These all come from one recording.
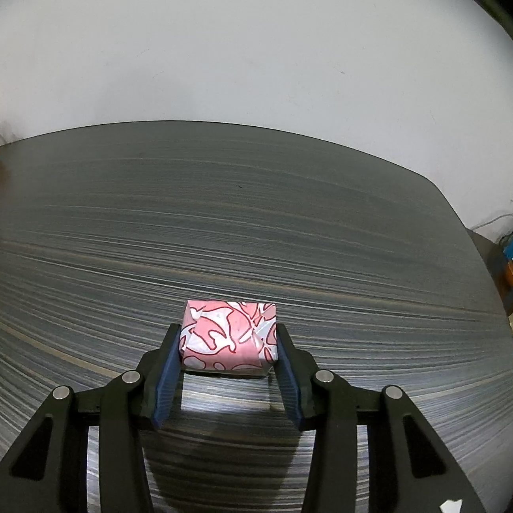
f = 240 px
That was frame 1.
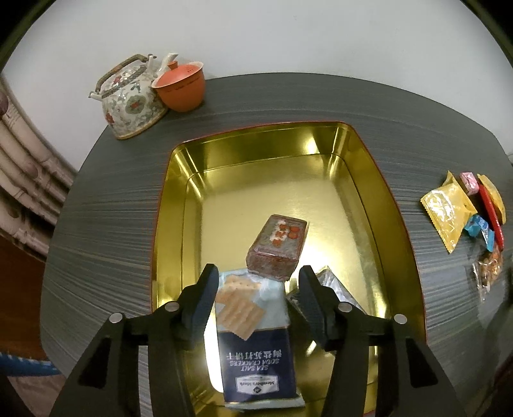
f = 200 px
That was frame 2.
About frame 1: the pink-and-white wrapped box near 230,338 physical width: 4 centimetres
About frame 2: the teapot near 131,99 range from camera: 22 centimetres
